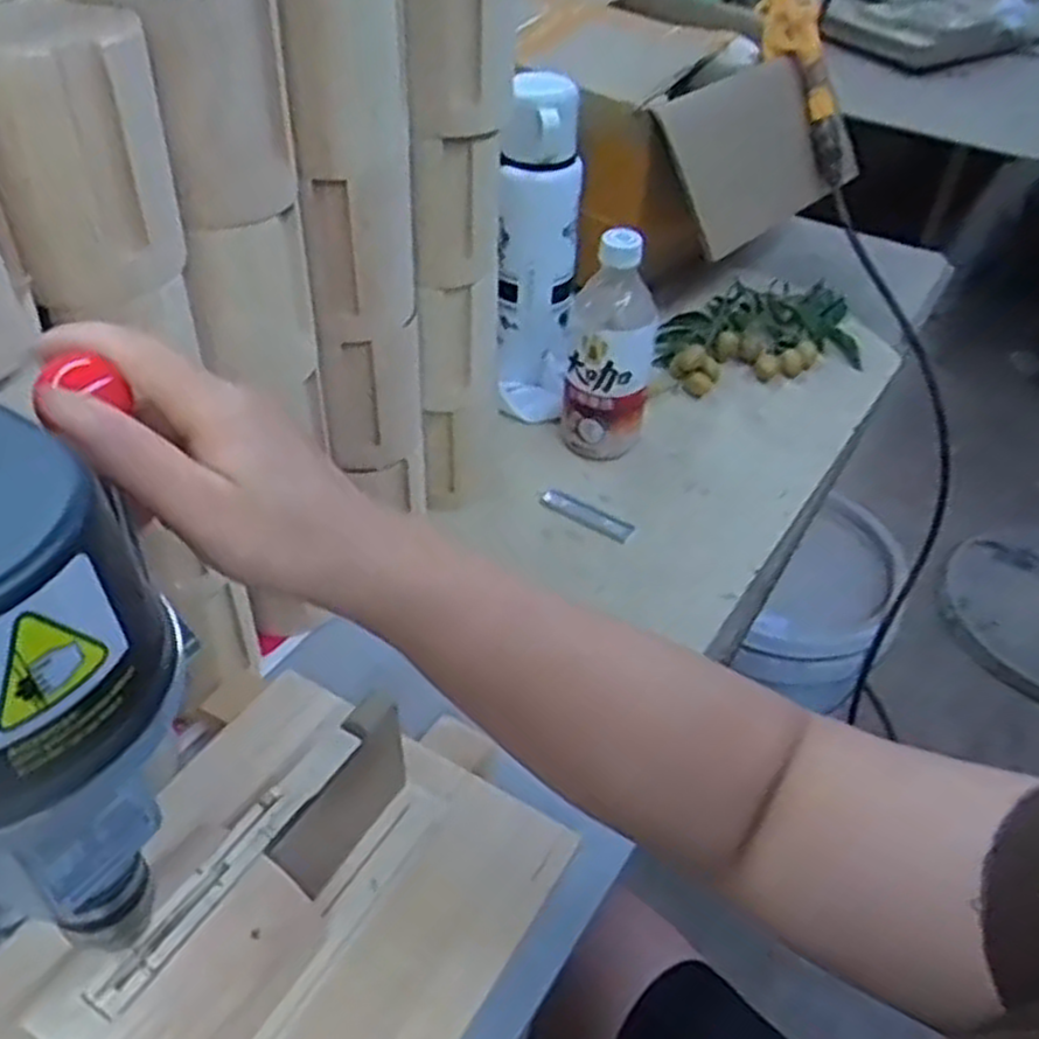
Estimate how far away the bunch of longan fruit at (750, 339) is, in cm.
92.3
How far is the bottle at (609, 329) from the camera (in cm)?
74.5
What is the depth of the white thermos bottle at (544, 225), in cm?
76.7
